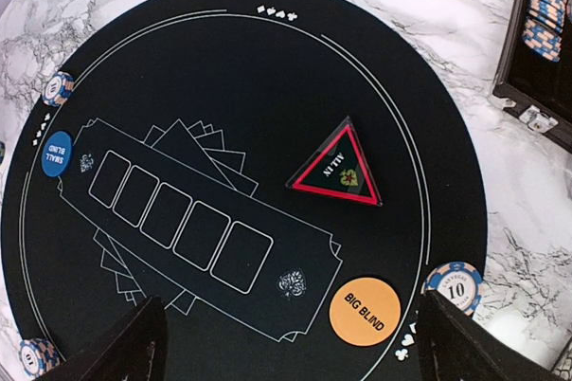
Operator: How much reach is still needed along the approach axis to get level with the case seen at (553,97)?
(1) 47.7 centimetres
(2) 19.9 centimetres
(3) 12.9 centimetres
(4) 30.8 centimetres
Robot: (3)
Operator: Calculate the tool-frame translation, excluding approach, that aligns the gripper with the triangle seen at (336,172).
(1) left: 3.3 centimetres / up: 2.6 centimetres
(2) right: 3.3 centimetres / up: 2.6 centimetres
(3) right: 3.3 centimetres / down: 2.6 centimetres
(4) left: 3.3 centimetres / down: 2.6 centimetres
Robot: (3)
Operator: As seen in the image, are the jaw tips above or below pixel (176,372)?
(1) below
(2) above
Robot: (2)
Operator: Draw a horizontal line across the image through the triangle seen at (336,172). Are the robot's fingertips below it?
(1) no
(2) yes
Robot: (2)
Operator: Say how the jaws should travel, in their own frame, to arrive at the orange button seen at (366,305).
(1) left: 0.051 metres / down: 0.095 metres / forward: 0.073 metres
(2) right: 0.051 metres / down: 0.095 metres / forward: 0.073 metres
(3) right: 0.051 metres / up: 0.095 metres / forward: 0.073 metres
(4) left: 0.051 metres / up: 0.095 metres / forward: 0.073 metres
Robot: (2)
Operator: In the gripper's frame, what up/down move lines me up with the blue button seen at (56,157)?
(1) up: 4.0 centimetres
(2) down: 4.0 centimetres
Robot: (2)
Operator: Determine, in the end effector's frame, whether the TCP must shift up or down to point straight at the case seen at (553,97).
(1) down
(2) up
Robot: (2)
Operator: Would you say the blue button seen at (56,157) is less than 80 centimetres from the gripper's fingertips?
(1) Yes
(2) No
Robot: (1)
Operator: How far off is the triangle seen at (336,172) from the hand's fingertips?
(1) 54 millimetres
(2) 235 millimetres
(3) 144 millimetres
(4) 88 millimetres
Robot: (3)
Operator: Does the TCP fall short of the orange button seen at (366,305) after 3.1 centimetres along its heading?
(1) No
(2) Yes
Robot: (2)
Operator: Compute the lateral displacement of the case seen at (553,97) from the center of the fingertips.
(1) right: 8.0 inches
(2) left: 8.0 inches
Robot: (1)
